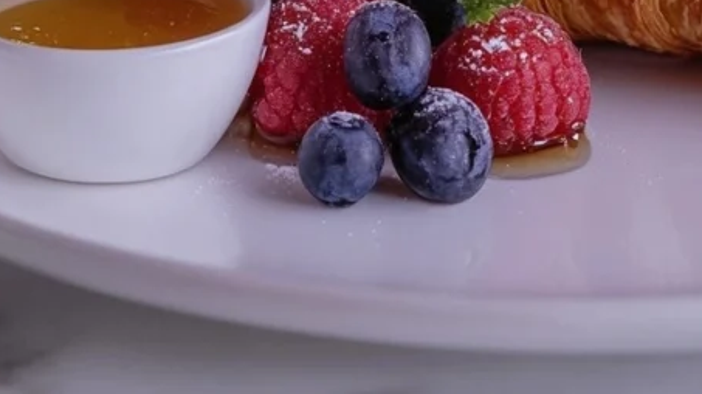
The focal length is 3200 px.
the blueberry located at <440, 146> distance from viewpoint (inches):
18.9
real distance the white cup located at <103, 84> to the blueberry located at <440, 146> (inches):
2.0
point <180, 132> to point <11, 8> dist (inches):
1.6
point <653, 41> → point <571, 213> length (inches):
2.5
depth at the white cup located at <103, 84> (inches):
19.0
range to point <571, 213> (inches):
19.1
